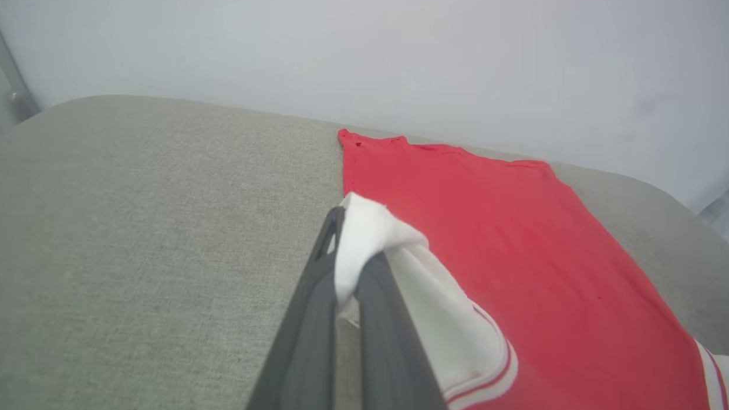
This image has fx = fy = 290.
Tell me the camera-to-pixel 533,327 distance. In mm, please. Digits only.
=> 246
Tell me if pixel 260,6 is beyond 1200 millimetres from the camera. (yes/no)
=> No.
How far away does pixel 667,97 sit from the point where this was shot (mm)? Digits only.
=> 641
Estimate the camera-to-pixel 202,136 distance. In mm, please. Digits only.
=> 356
